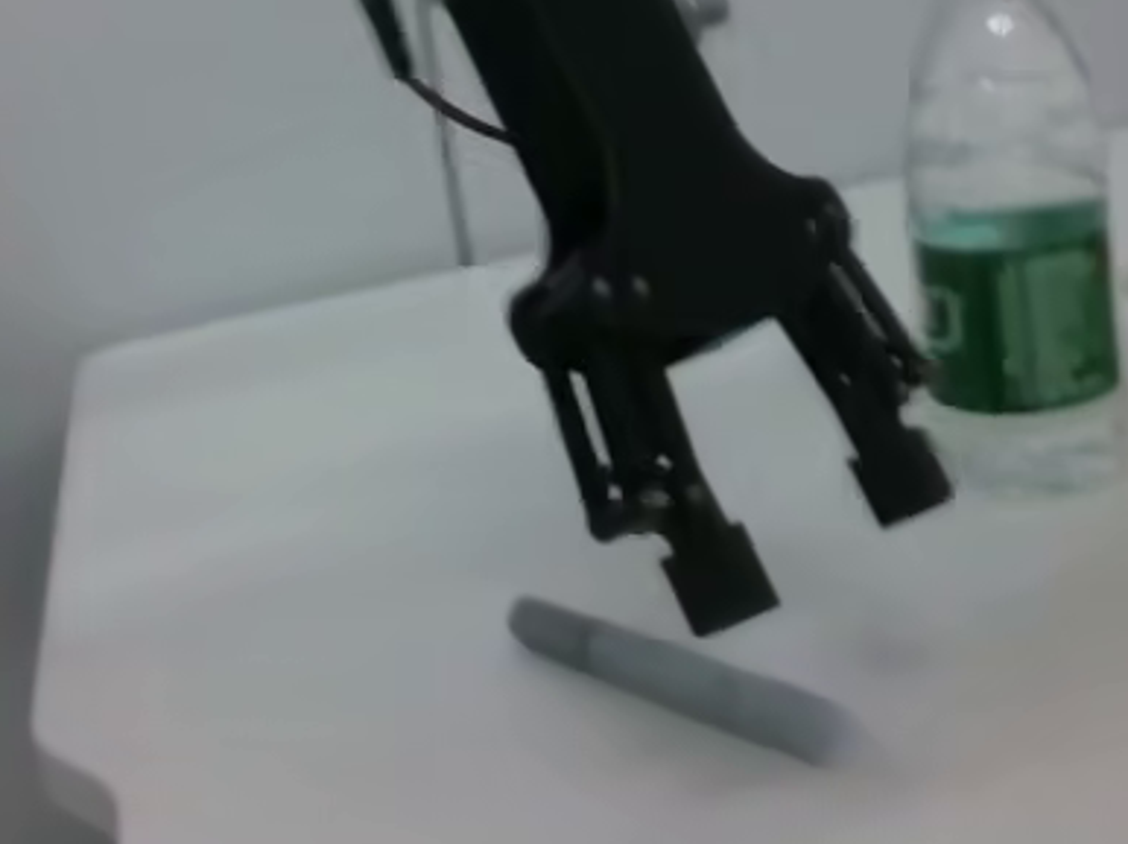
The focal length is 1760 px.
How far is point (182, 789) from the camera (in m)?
0.450
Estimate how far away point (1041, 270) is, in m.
0.517
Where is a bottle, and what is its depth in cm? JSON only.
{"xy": [1006, 144], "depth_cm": 51.4}
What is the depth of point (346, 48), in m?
0.879
